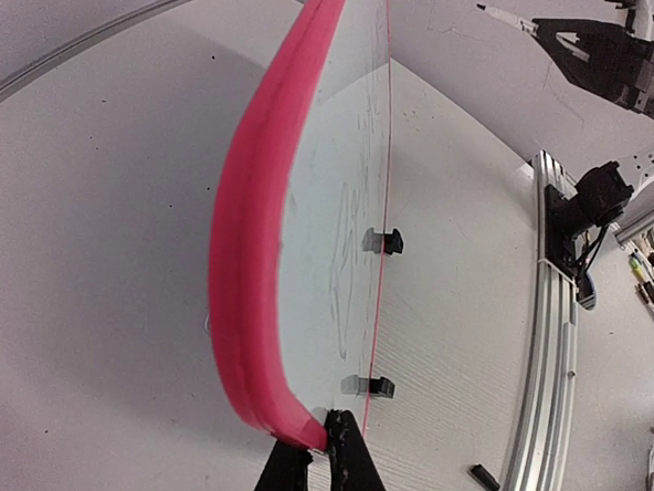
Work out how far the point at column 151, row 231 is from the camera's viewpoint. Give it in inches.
Looking through the camera, the point at column 151, row 231 is about 12.2 in away.
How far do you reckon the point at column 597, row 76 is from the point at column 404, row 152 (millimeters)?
As the crow flies, the point at column 597, row 76 to the point at column 404, row 152 is 300 mm.
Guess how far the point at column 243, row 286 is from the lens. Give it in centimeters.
Looking through the camera, the point at column 243, row 286 is about 4.6 cm away.
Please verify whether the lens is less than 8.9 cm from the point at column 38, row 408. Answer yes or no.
no
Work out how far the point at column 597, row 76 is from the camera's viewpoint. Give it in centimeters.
The point at column 597, row 76 has a depth from the camera of 23.5 cm.
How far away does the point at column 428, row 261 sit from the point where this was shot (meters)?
The distance between the lens and the point at column 428, row 261 is 0.427 m.
